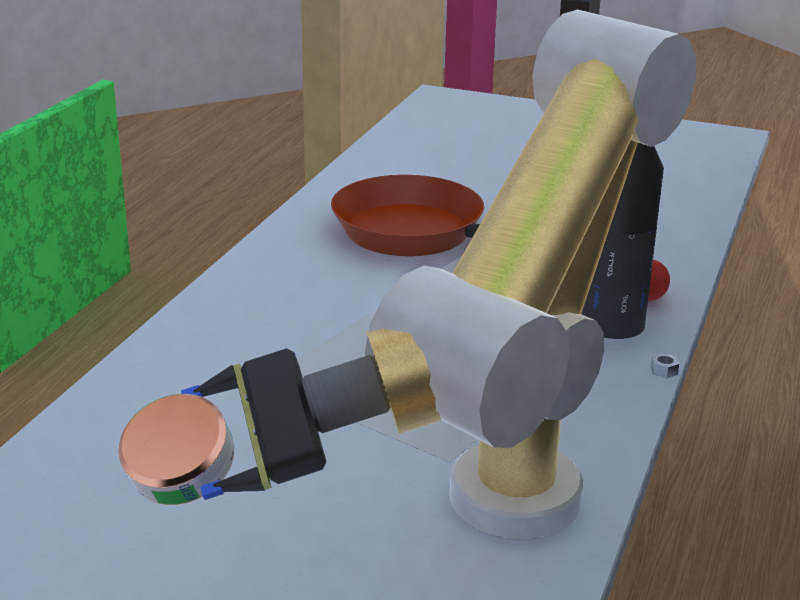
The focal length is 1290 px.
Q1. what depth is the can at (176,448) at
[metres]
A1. From the lens, the can at (176,448) is about 0.98 metres away.

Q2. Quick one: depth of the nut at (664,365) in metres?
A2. The camera is separated from the nut at (664,365) by 1.64 metres.

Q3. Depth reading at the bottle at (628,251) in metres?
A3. Along the camera's viewing axis, the bottle at (628,251) is 1.67 metres out.

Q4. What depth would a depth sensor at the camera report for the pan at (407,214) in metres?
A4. The picture puts the pan at (407,214) at a depth of 2.07 metres.

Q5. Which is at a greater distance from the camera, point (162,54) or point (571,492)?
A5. Of the two, point (162,54) and point (571,492), the farther is point (162,54).

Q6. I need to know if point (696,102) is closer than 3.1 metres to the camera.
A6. no

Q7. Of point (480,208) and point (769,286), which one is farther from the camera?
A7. Looking at point (769,286) and point (480,208), the one further back is point (769,286).

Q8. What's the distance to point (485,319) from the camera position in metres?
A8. Seen from the camera, point (485,319) lies at a depth of 0.96 metres.

